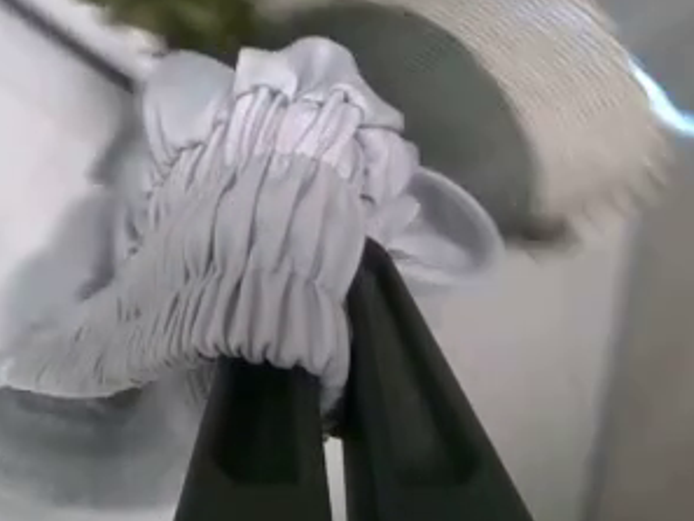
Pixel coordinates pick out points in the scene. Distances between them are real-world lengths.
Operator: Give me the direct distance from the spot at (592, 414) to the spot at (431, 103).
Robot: approx. 66 cm
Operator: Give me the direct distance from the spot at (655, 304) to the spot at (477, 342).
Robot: approx. 37 cm
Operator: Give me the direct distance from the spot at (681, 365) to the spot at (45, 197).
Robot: approx. 100 cm
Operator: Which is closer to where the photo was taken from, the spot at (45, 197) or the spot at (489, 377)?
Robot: the spot at (45, 197)
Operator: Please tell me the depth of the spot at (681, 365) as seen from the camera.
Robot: approx. 127 cm
